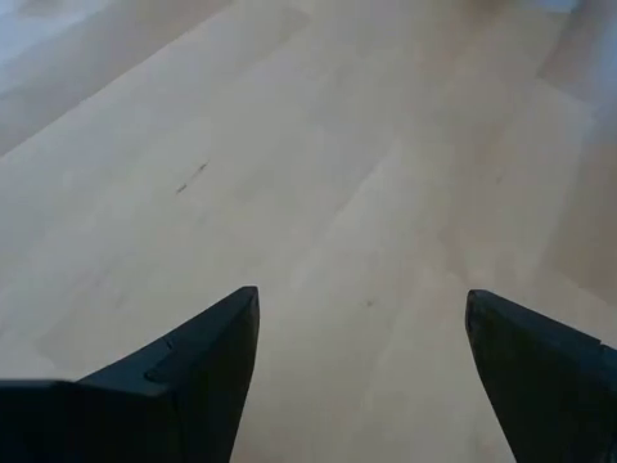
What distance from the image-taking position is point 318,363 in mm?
164

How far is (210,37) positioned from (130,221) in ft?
0.42

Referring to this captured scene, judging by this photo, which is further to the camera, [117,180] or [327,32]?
[327,32]

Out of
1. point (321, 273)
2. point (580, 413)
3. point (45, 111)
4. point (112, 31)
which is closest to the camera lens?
point (580, 413)

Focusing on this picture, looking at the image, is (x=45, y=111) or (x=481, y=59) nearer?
(x=45, y=111)

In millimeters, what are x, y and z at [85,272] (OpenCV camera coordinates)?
(-91, 17, 170)

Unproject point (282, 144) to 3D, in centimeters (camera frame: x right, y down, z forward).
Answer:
(-1.3, -4.5, 21.5)

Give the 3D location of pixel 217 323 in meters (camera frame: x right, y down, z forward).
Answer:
(-0.018, 0.018, 0.081)

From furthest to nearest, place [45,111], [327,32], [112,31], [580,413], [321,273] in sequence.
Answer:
[327,32] > [112,31] > [45,111] > [321,273] > [580,413]

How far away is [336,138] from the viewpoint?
222 mm

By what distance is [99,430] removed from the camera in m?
0.04

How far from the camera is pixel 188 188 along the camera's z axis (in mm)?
196

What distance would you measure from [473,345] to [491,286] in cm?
10.1

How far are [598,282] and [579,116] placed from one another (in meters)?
0.12

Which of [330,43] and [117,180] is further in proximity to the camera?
[330,43]

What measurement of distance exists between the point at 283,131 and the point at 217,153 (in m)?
0.04

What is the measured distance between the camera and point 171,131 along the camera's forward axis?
8.29 inches

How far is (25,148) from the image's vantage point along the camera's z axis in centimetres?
19.5

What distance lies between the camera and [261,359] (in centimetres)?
16.2

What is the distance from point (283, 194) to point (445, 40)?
0.17 m

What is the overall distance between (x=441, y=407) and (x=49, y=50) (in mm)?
263

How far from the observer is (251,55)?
0.802ft

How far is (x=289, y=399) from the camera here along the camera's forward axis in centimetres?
15.7
